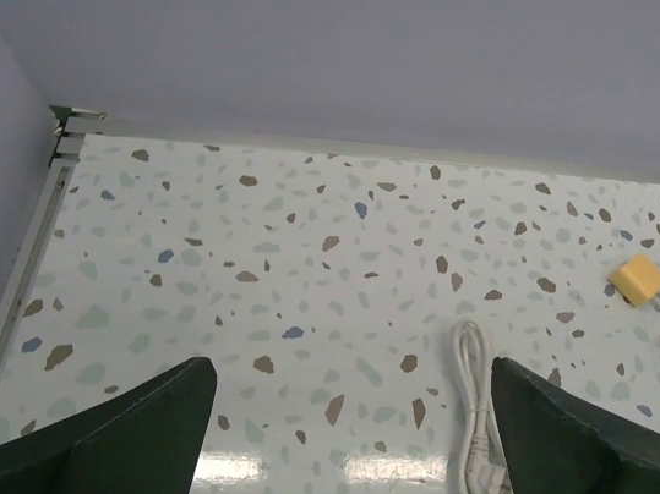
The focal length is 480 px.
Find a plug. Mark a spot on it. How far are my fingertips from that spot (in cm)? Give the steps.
Where the fingertips would meet: at (351, 366), depth ~ 14.8 cm
Plug: at (639, 280), depth ~ 48.4 cm
Ahead = object depth - fingertip depth = 48.4 - 14.8 = 33.6 cm
Right of the fingertips ~ 27.6 cm
Down from the fingertips ~ -3.2 cm
Total distance = sqrt(ahead**2 + right**2 + down**2) = sqrt(33.6**2 + 27.6**2 + (-3.2)**2) = 43.6 cm
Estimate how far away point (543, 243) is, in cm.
52.1
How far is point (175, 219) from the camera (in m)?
0.474
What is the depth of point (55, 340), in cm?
40.7
